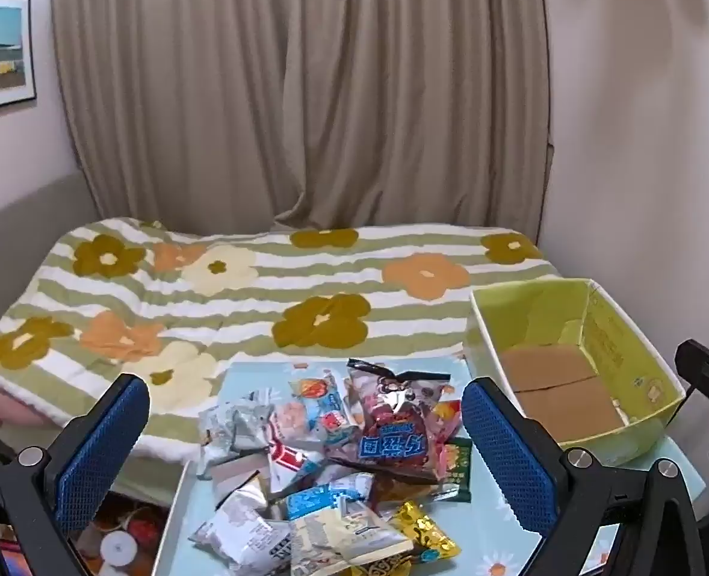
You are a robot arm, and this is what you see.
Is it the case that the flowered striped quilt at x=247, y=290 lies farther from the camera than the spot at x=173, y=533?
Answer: Yes
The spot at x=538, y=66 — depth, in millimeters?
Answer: 1261 millimeters
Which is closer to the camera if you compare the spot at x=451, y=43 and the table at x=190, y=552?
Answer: The table at x=190, y=552
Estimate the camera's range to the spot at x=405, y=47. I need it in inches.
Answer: 49.0 inches
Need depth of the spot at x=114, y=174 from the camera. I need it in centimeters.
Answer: 145.4 centimeters
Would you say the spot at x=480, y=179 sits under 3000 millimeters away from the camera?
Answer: Yes
